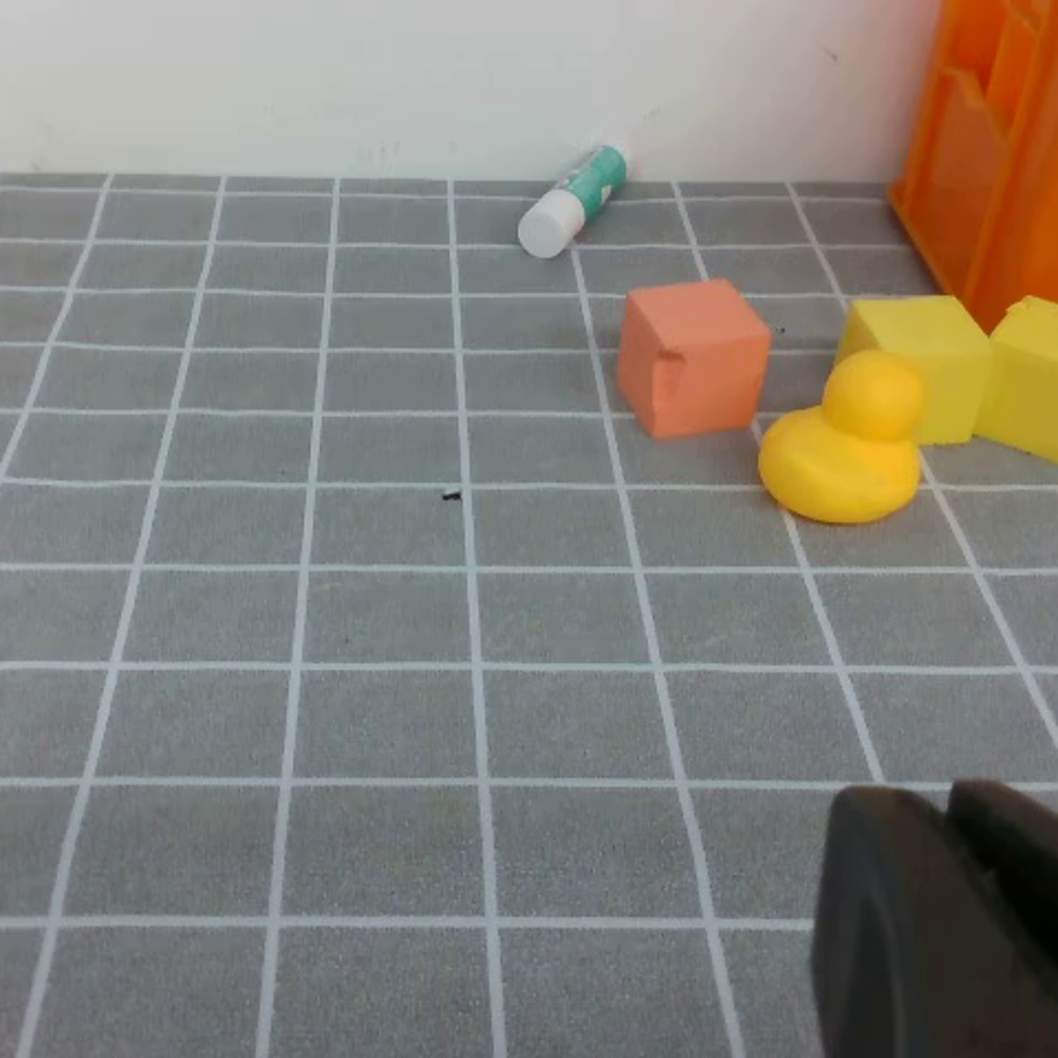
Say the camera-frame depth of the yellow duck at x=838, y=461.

41.7 cm.

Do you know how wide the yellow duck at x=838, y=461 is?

4.4 cm.

